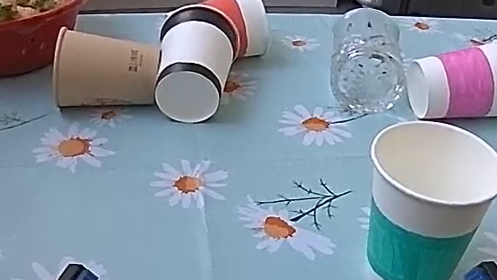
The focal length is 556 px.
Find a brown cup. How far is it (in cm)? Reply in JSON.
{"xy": [101, 67], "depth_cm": 44.3}
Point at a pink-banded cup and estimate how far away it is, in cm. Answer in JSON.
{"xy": [466, 82], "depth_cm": 47.0}
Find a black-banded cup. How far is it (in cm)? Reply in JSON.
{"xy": [191, 70], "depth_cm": 43.7}
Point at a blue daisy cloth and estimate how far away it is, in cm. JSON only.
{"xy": [138, 208], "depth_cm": 37.2}
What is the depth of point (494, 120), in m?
0.510
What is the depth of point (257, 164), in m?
0.427
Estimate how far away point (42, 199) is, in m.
0.367
